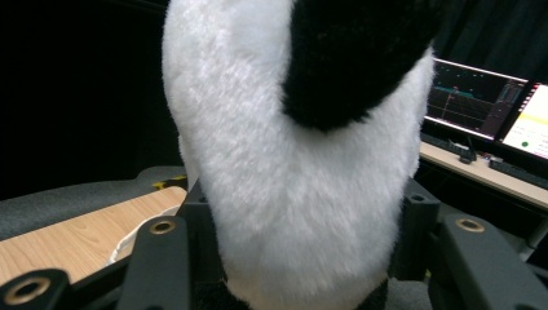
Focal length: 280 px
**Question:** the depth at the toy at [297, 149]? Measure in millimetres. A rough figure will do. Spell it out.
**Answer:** Sixty-two millimetres.

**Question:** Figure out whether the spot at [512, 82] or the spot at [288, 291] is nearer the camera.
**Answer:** The spot at [288, 291].

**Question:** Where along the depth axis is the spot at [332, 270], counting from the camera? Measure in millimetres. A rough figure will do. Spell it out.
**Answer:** Sixty-six millimetres.

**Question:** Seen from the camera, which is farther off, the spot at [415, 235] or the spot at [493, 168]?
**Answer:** The spot at [493, 168].

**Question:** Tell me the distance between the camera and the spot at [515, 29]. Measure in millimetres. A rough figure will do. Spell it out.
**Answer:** One thousand six hundred forty-four millimetres.

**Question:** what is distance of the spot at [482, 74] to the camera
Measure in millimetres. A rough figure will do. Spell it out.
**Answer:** One thousand five hundred seventy-eight millimetres.

